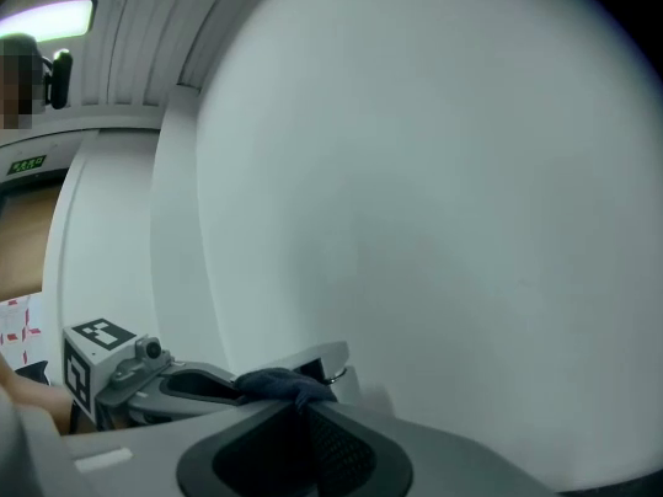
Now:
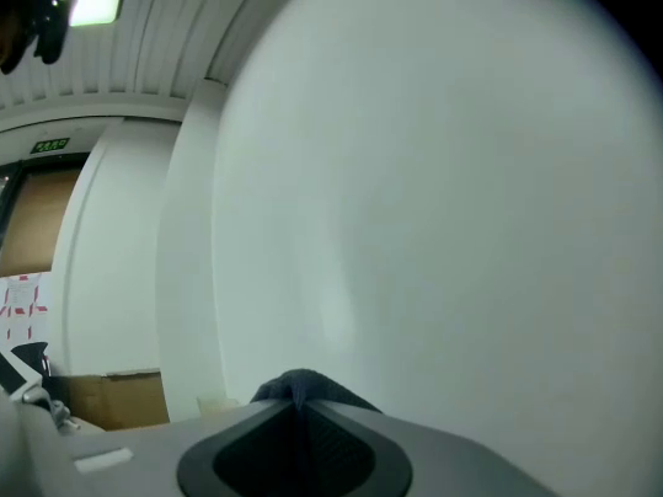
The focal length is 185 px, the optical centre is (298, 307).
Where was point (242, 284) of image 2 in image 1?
[242, 269]
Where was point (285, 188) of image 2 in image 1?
[277, 177]
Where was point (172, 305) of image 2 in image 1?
[172, 303]
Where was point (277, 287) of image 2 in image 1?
[278, 261]
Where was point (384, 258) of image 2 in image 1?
[366, 216]
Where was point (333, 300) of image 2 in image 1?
[331, 257]
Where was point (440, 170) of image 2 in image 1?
[399, 148]
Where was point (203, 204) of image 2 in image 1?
[190, 205]
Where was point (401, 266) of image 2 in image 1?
[380, 219]
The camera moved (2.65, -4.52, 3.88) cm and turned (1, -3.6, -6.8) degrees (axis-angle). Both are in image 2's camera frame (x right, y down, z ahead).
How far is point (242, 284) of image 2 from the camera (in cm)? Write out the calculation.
Match in image 1: (242, 269)
Lens distortion: small
Corrected for the turn = (242, 269) rotated by (-1, 3.6, 6.8) degrees = (259, 267)
Disparity in x = 259 - 242 = 17 px
Pixels from centre = 259 - 298 = -39 px
Depth = (focal length * move right - pixels from centre * move ahead) / disparity = (185 * 2.65 - (-39) * 3.88) / 17 = (490.25 - (-151.32)) / 17 = 641.57 / 17 = 37.7 cm
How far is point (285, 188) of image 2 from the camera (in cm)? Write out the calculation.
Match in image 1: (277, 177)
Lens distortion: too large to triangulate
Depth ≈ 24.3 cm
